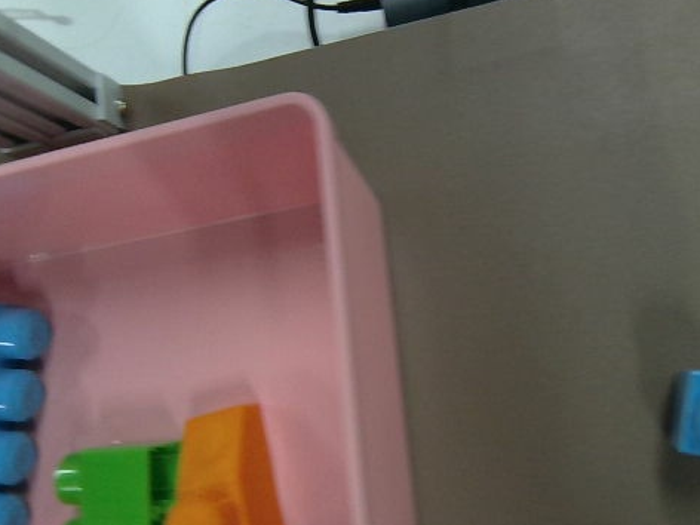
Input: What is the distance between the camera and pixel (249, 180)?
Output: about 31.6 centimetres
Input: Give the depth of pixel (380, 485) relative to the camera.
Output: about 24.6 centimetres
Input: Guess how far pixel (604, 119) is from the lens.
Output: about 31.3 centimetres
Input: What distance is pixel (457, 125) from the camera at?
Output: about 33.5 centimetres
Input: distance pixel (457, 125) and pixel (343, 135)
Output: about 5.9 centimetres
Input: What depth does the camera see pixel (257, 384) at?
Output: about 34.6 centimetres
Input: If you measured straight from pixel (310, 303) to pixel (249, 180) with a ruler, what would you get?
Output: about 6.9 centimetres
Input: From where this photo was taken, how far away is pixel (343, 135)?
Output: about 35.3 centimetres
